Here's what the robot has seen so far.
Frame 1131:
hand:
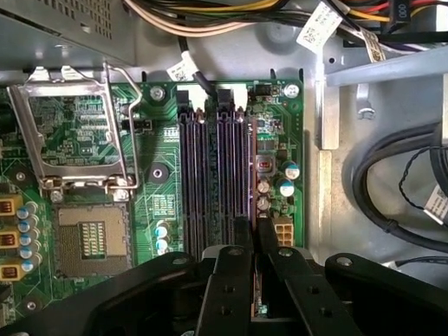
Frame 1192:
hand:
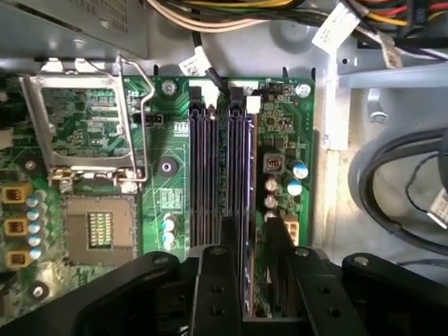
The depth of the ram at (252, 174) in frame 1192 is 180 millimeters.
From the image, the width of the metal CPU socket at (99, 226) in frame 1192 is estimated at 39 millimeters.
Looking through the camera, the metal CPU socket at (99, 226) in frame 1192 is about 192 millimeters away.
